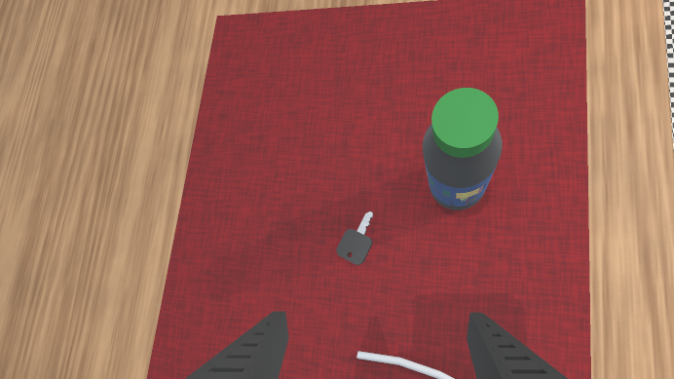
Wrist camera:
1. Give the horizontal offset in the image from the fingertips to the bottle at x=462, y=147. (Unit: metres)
0.04 metres to the right.
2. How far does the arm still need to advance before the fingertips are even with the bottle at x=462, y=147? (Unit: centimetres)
About 6 centimetres.
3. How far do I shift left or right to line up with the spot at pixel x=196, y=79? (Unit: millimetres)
180 millimetres to the left.
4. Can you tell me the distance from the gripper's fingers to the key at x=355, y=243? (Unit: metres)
About 0.16 metres.
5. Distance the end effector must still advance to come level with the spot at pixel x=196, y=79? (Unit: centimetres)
About 27 centimetres.
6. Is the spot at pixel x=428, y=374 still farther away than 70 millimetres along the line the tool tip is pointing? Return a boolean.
True
